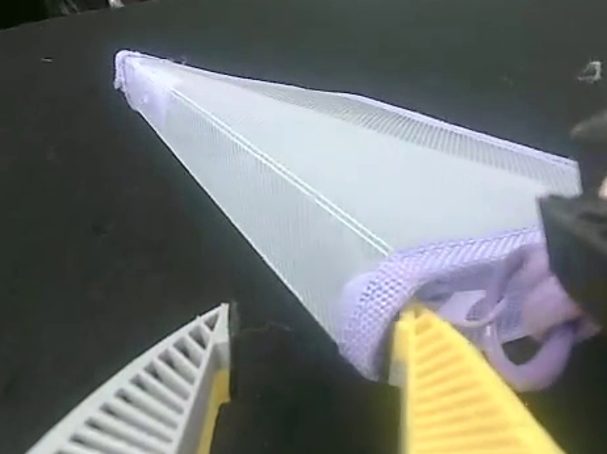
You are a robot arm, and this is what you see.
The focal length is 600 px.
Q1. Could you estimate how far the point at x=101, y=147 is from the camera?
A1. around 33.2 centimeters

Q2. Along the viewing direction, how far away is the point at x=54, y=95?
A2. around 36.1 centimeters

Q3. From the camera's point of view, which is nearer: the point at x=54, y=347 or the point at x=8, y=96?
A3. the point at x=54, y=347

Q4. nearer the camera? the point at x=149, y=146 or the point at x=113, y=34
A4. the point at x=149, y=146

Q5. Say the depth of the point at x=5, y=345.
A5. around 24.1 centimeters

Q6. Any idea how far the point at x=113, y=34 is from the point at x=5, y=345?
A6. around 24.2 centimeters

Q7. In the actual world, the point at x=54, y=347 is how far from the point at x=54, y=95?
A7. around 18.2 centimeters

